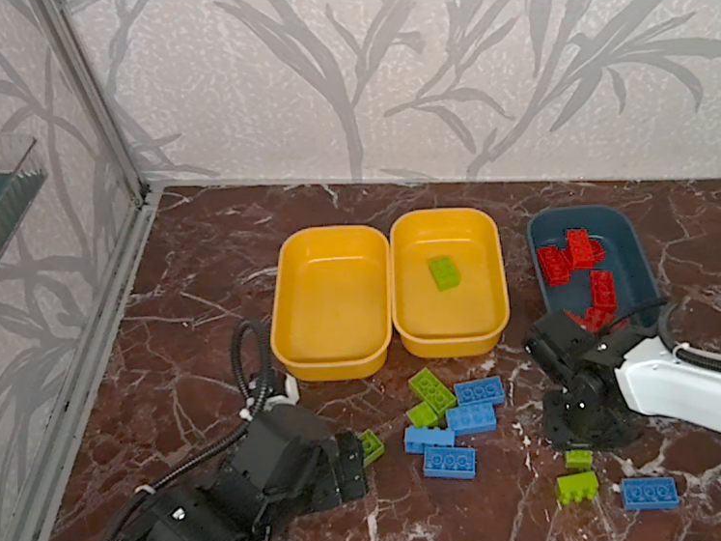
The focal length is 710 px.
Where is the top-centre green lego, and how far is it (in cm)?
(434, 398), 95.3 cm
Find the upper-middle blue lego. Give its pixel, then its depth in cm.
(468, 416), 93.8 cm
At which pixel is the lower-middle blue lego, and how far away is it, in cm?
(437, 463), 90.2 cm
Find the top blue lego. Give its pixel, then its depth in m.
(473, 393), 0.962 m
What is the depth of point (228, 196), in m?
1.221
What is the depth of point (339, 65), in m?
1.090
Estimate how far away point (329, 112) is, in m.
1.161
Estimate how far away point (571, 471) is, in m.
0.893
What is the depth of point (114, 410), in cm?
96.9
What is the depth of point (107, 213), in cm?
120.2
